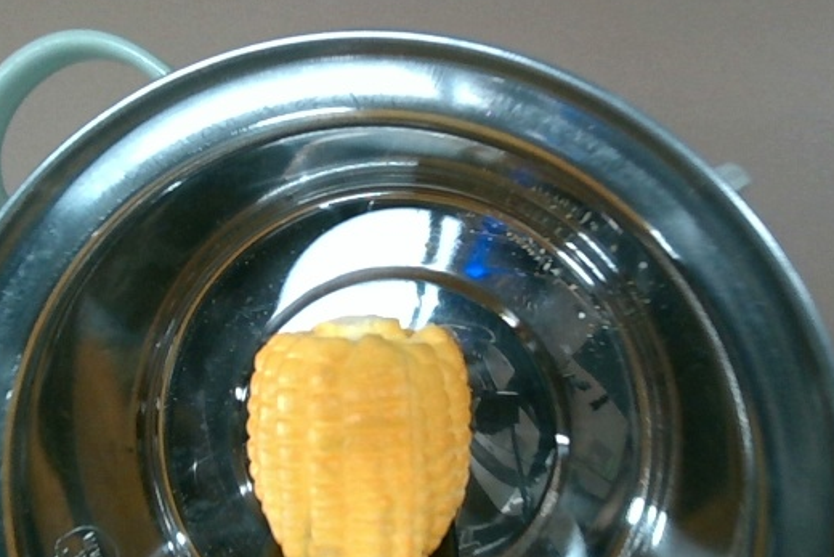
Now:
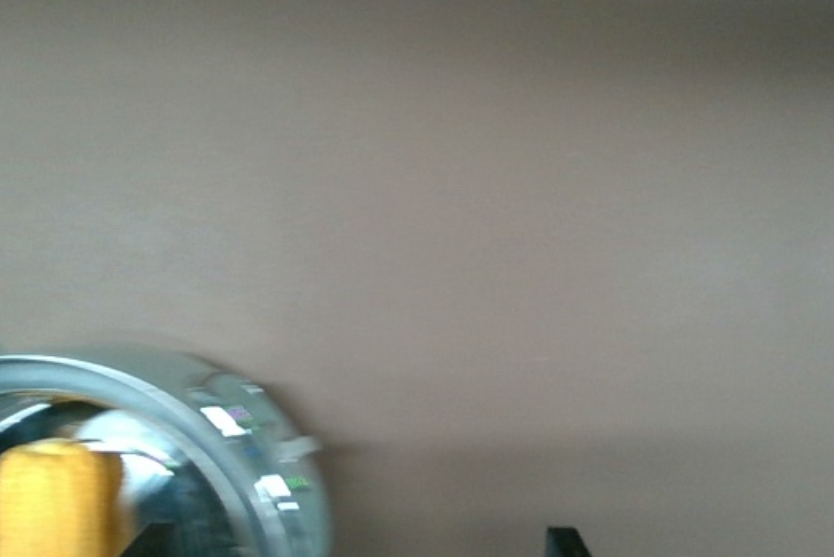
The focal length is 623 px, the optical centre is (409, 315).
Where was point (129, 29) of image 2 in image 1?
out of view
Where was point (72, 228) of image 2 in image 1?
[247, 6]
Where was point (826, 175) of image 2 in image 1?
out of view
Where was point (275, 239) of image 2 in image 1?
out of view
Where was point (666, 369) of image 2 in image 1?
out of view
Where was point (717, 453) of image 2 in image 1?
out of view
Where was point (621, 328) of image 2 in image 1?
out of view
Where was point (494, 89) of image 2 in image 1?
out of view
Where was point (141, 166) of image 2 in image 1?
out of view
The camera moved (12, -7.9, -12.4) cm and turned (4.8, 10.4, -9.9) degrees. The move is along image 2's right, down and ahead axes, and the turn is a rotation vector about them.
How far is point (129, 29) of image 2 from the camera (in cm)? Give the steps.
Match in image 1: out of view, so can't triangulate
Depth ≈ 41.8 cm
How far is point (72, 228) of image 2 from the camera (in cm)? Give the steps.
Match in image 1: (247, 6)
Lens distortion: small
Without the rotation = (247, 6) rotated by (-4.8, -10.4, 9.9) degrees = (183, 20)
Disparity in y = 20 - 228 = -208 px
Pixels from centre = 20 - 315 = -295 px
Depth = (focal length · move down - pixels from centre · move ahead) / disparity = (623 · (-7.9) - (-295) · (-12.4)) / (-208) = (-4921.7 - 3658) / (-208) = -8579.7 / (-208) = 41.2 cm
